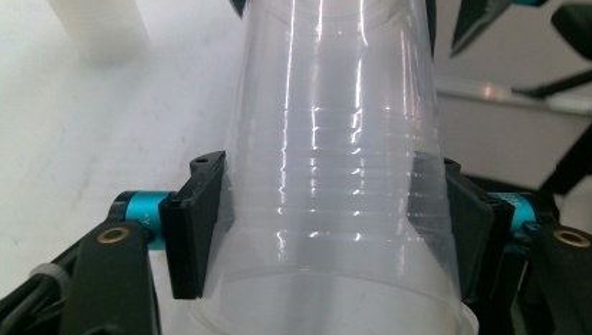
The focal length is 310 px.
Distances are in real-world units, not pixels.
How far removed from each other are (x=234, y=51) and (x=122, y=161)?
0.560 feet

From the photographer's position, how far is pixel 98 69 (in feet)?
1.042

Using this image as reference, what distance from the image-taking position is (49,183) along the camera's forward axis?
0.238 meters

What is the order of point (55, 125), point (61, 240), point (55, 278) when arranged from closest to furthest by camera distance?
point (55, 278) < point (61, 240) < point (55, 125)

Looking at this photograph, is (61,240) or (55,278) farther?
(61,240)

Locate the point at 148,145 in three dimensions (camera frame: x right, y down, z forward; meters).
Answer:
(-0.125, -0.018, 0.263)

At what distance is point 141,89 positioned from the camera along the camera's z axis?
11.92 inches

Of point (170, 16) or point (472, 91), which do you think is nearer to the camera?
point (170, 16)

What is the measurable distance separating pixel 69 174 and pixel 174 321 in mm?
149

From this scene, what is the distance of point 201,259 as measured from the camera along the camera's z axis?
8.1cm

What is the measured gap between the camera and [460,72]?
1217mm

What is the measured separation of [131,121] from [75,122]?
0.161 ft

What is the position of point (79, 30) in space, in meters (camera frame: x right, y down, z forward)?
(-0.202, -0.127, 0.288)

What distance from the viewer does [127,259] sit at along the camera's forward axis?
6.1 centimetres

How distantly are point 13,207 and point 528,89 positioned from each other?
1.439m

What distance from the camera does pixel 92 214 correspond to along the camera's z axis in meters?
0.225

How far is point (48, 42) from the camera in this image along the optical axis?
0.339 m
